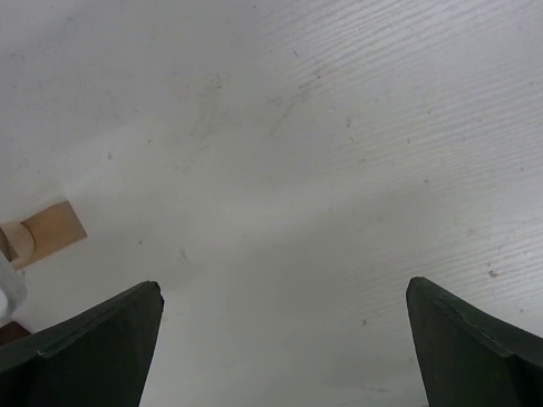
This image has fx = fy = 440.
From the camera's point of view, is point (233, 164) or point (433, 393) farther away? point (233, 164)
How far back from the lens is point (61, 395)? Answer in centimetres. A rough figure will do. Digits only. 9
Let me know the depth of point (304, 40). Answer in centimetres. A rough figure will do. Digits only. 27
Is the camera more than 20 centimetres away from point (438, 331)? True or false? false
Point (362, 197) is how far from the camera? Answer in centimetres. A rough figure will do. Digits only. 28
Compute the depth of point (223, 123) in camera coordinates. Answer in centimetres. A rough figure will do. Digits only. 29
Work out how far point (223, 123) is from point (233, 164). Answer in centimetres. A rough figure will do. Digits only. 3
